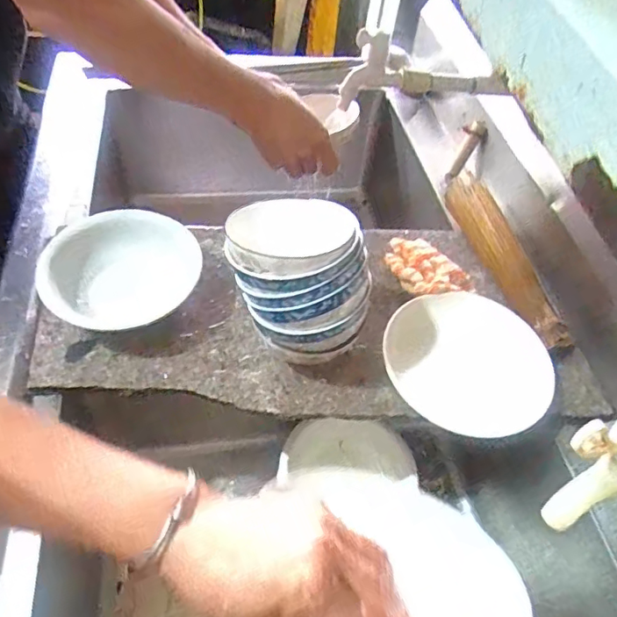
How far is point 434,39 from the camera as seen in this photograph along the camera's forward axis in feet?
3.46

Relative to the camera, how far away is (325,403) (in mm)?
544

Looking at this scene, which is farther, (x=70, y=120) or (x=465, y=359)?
(x=70, y=120)

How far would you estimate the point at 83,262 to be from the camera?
61.3cm

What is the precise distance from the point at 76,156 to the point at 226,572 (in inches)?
36.73

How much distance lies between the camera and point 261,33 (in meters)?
2.10

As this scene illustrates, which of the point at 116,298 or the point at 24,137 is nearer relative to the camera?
the point at 116,298

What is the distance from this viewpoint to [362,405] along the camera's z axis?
1.793 feet

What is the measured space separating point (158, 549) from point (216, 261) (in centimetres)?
41.7

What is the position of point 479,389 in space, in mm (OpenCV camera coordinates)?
(176, 83, 559)

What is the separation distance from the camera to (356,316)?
0.49m

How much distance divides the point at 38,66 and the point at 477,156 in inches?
23.17

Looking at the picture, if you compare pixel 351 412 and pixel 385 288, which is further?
pixel 385 288

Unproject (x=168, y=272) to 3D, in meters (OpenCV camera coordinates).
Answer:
(-0.165, -0.042, 0.638)

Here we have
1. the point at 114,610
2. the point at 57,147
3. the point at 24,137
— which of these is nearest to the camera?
the point at 114,610

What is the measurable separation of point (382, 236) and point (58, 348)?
40.9 cm

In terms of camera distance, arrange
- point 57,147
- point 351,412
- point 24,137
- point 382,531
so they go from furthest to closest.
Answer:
point 57,147 > point 24,137 > point 351,412 > point 382,531

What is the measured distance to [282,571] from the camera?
25.8cm

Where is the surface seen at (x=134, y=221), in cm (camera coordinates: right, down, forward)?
(-20.0, -10.0, 62.2)

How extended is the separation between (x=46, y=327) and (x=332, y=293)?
316mm

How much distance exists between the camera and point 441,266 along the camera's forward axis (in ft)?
2.13

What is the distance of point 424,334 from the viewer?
23.18 inches

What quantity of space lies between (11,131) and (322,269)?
1.652 ft
